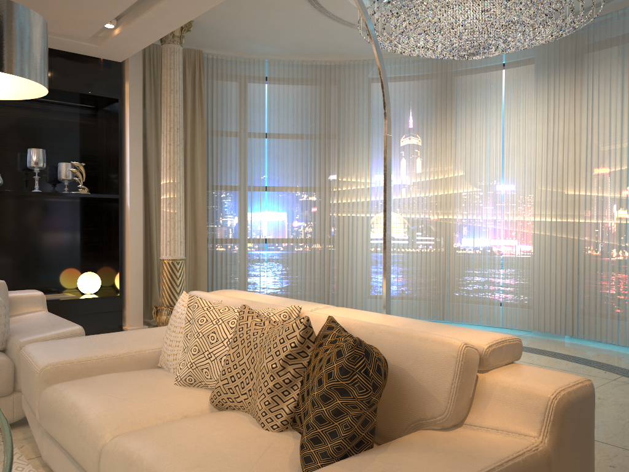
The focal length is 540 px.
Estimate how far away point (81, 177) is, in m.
5.014
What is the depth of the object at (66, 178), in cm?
523.2
